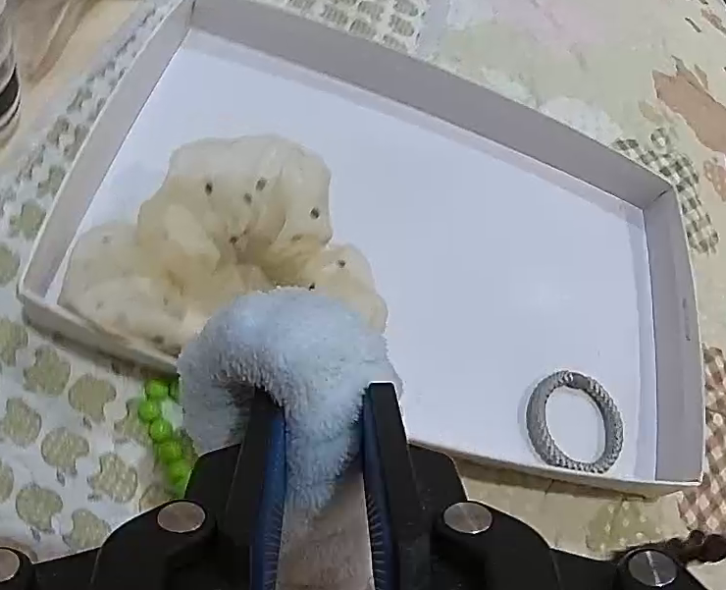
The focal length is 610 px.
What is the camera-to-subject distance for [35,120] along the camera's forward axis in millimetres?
271

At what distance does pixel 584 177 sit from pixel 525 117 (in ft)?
0.21

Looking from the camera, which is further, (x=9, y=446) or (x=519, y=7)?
(x=519, y=7)

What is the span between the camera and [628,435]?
0.31m

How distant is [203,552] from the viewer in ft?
0.25

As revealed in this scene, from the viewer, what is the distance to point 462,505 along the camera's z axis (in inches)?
3.34

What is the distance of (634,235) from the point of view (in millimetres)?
380

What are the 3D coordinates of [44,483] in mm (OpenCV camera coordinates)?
(-124, 77, 207)

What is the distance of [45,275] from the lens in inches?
9.01

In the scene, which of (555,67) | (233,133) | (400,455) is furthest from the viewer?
(555,67)

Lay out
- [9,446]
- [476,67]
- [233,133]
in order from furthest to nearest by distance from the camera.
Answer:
1. [476,67]
2. [233,133]
3. [9,446]

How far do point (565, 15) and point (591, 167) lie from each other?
203mm

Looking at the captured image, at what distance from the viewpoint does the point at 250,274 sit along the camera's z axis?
24.1 centimetres

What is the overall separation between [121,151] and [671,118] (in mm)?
450

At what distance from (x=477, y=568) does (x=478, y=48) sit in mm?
407

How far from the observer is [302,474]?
11.4cm

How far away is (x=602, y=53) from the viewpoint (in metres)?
0.48

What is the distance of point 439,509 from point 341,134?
270mm

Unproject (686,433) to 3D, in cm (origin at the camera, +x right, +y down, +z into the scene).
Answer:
(18.1, 8.0, 29.8)

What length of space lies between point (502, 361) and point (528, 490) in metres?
0.07

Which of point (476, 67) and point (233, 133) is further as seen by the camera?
point (476, 67)

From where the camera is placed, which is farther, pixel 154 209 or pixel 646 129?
pixel 646 129

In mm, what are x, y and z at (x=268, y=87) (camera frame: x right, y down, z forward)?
(-53, -117, 325)
